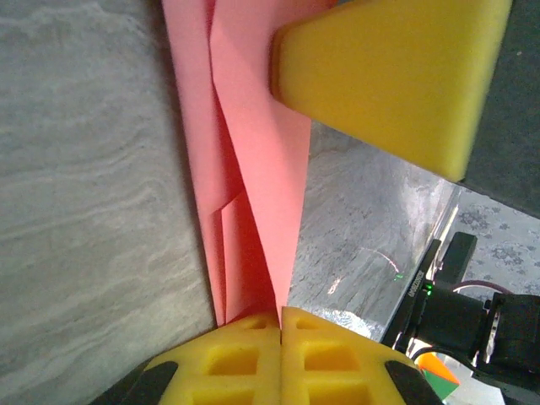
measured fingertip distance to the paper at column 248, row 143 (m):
0.053
